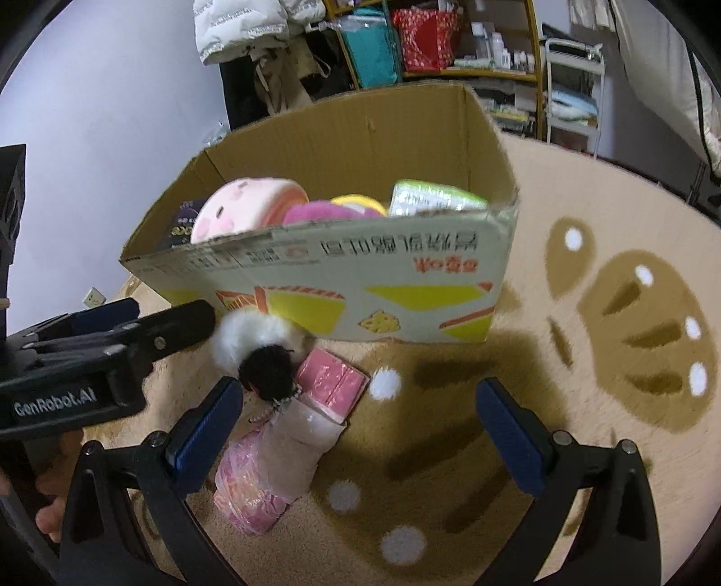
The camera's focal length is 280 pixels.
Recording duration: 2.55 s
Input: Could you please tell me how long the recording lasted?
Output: The recording lasted 2.55 seconds.
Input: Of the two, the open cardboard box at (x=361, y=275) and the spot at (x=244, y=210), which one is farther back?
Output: the spot at (x=244, y=210)
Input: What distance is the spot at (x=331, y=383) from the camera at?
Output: 152mm
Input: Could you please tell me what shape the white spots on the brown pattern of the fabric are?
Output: The white spots are round.
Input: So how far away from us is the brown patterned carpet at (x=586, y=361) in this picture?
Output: 128mm
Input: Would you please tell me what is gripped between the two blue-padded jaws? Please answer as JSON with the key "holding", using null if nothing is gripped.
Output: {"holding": null}
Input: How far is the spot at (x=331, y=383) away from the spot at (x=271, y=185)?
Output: 120mm
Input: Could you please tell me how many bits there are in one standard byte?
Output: There are eight bits in one standard byte.
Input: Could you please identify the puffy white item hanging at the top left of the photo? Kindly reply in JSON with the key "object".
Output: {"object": "jacket"}
